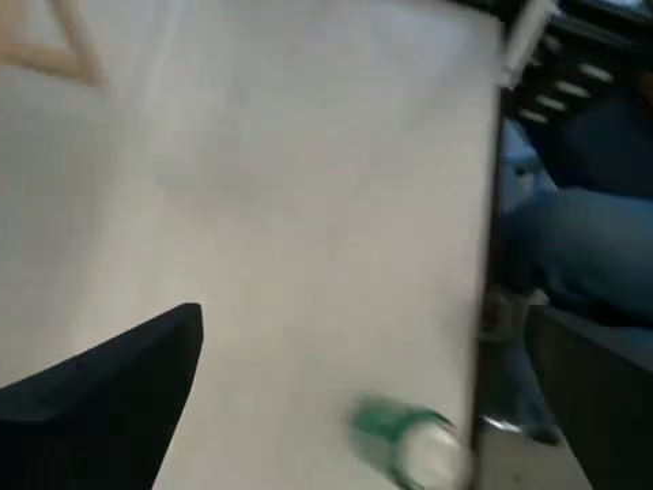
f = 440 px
**Is point (x=372, y=440) set back farther from the camera than point (x=236, y=74)?**
nope

**How far back from the lens is point (x=221, y=433)? Roughly is fine. Write numbers in words.**
forty-one centimetres

**Of point (x=618, y=361) and point (x=406, y=272), which has the smaller depth?**
point (x=618, y=361)

**Depth to point (x=407, y=104), please. Roughly is fine. Write numbers in words.**
fifty-six centimetres

**how far between point (x=618, y=361) and point (x=236, y=74)
Roughly is fine. Write numbers in words.**
fifty-one centimetres

**What is the depth value of point (x=437, y=345)? Roughly is fine. Write numbers in words.**
forty-nine centimetres

**In three-dimensional space, how far apart are point (x=372, y=440) and point (x=406, y=272)? Roughly is fine. Write numbers in words.**
eighteen centimetres

